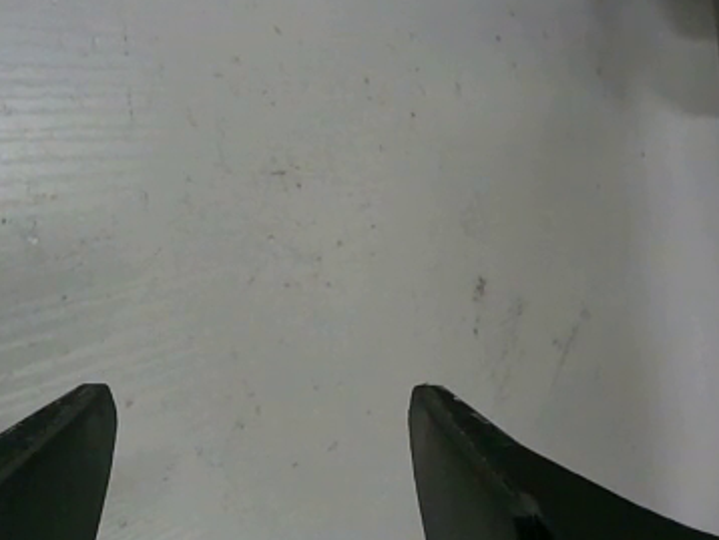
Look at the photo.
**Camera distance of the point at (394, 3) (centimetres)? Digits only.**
28.8

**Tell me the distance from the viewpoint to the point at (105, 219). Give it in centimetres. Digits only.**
18.6

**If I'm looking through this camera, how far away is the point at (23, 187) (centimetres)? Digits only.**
17.0

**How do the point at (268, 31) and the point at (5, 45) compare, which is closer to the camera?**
point at (5, 45)

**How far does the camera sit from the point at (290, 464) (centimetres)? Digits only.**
23.0

